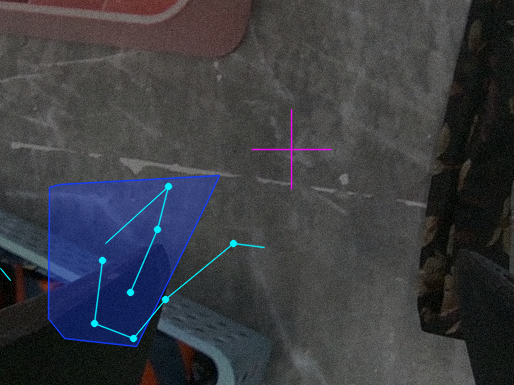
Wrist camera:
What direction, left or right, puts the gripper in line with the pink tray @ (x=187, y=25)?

left

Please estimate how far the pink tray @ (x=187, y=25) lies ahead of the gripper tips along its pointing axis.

7.5 in

